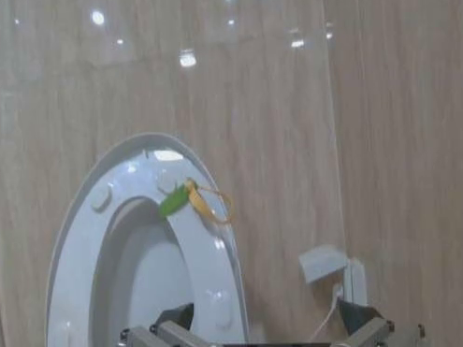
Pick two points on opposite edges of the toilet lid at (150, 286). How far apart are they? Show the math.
Actual size: about 36.7 cm
Edges: (49, 286), (241, 286)
Size in the image = 241 - 49 = 192 px
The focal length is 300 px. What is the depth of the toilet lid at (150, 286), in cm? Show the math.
Distance from the camera = focal length * actual size / size in the image = 300 * 36.7 / 192 = 57.3 cm
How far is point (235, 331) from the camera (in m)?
0.532
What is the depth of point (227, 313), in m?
0.537
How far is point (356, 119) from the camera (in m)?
0.714
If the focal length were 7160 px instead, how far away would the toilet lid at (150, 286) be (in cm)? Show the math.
Distance from the camera = focal length * actual size / size in the image = 7160 * 36.7 / 192 = 1368.6 cm
